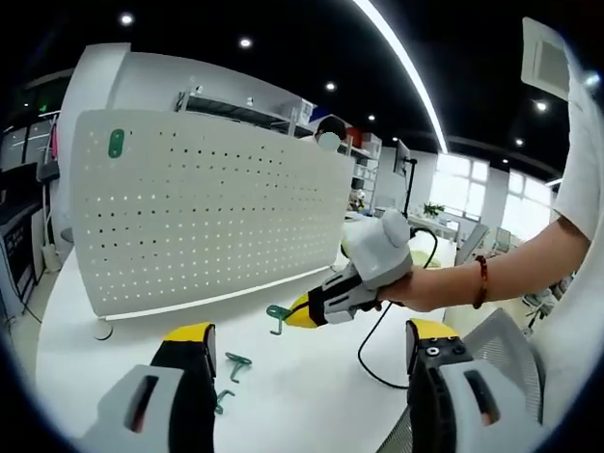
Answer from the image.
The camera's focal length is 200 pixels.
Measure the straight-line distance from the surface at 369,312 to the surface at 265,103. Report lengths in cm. 335.8 cm
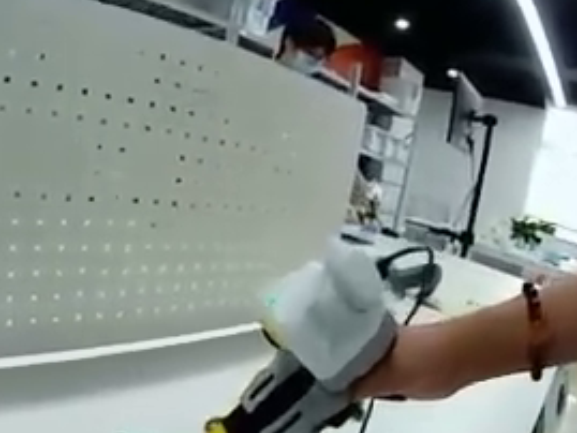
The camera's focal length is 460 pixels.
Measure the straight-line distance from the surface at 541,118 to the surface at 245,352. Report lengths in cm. 611.3 cm
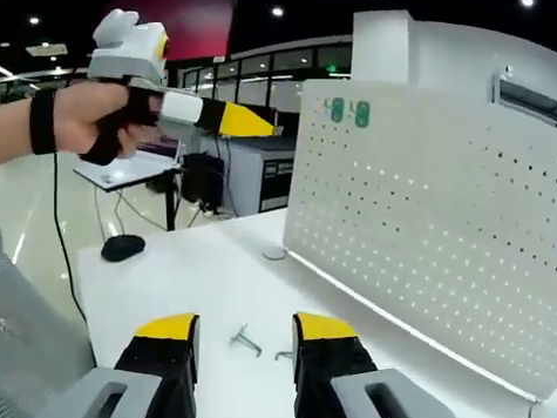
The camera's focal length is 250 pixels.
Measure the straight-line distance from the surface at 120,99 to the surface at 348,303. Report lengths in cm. 44.9 cm
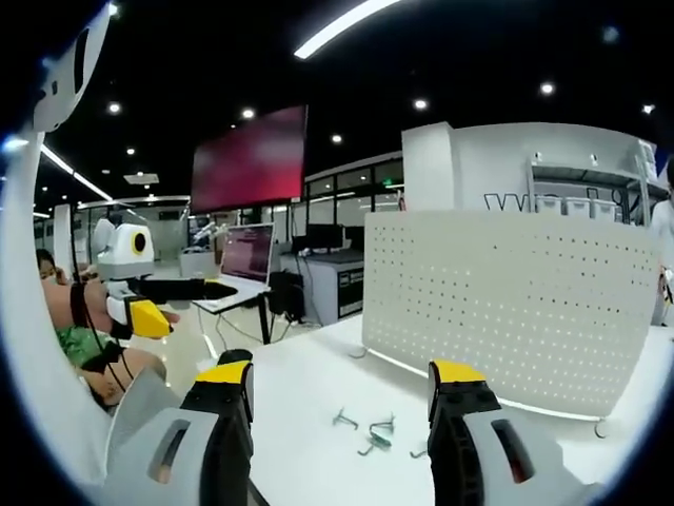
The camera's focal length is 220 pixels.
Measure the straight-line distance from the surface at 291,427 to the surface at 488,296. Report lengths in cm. 42.2 cm
